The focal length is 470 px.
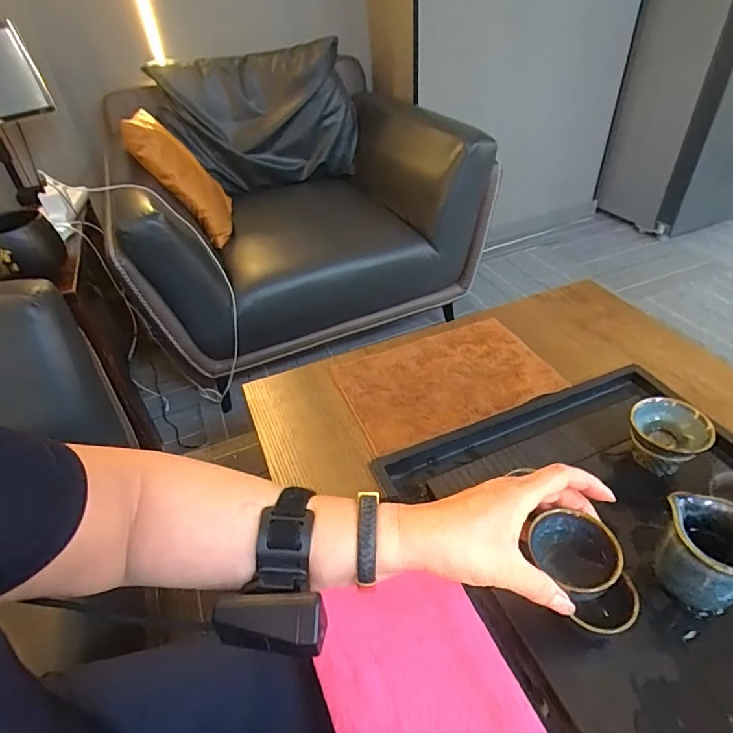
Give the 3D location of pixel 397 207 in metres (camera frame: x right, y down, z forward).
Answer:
(0.091, -0.457, 1.361)

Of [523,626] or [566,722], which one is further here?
[523,626]

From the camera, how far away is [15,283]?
748 millimetres

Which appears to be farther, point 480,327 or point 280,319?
point 280,319

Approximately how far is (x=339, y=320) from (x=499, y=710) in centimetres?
105.6

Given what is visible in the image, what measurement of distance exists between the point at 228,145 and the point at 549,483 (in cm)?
143.6

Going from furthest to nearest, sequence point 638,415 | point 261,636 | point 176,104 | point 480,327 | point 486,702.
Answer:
point 176,104 > point 480,327 > point 638,415 > point 486,702 > point 261,636

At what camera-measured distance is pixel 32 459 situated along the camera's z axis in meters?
0.253

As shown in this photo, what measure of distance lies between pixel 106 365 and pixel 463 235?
1.004 meters

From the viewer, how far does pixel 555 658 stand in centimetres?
39.0

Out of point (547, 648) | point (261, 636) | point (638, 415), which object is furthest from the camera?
point (638, 415)

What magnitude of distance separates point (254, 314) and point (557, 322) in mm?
778

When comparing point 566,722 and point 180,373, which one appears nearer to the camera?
point 566,722

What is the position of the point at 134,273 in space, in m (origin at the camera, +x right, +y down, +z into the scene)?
(-0.491, -0.197, 1.006)

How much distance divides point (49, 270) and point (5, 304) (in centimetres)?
24.1

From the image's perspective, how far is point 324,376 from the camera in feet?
2.125

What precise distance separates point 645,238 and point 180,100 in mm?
1841

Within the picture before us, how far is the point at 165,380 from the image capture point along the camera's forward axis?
57.27 inches

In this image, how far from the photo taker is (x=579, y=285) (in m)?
0.771

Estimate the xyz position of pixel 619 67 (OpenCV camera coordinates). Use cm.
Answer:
(121.1, -143.4, 227.4)

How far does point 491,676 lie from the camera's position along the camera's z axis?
1.181 feet

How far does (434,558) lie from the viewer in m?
0.314

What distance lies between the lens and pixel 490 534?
31.5cm
